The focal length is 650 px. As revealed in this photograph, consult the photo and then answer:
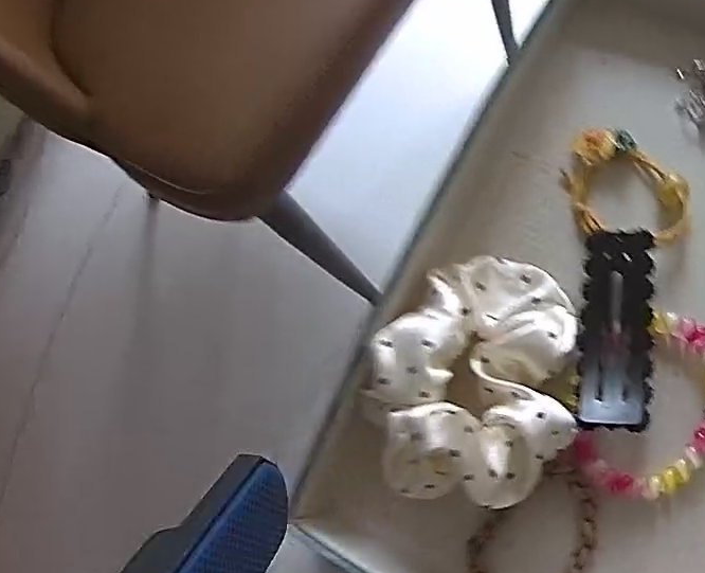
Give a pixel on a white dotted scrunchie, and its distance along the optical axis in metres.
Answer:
[459,377], 0.250 metres

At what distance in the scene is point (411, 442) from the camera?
22.5 centimetres

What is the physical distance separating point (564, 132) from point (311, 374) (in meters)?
0.68

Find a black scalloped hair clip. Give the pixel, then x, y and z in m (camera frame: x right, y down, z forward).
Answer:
(615, 329), at (0.098, 0.017, 0.232)

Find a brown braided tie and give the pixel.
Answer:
(534, 552)

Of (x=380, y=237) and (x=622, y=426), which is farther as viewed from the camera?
(x=380, y=237)

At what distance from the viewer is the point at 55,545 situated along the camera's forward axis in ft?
3.26

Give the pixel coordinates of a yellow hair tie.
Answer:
[629,186]

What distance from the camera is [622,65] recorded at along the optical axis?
0.28 meters

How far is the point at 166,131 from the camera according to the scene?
20.57 inches

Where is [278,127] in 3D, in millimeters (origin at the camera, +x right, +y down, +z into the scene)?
(-60, -119, 493)

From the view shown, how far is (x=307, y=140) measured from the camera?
20.12 inches

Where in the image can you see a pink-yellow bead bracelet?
(698, 409)

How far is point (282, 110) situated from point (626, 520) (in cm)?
38.5

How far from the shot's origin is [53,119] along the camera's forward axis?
0.56 metres

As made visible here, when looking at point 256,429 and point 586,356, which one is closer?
point 586,356

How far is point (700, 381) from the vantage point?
0.23 m

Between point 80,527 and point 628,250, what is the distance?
3.383 feet

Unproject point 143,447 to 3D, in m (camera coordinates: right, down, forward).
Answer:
(-0.341, 0.244, 0.976)

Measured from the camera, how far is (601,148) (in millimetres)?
260

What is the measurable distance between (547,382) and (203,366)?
2.621 ft

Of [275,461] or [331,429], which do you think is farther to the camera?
[275,461]
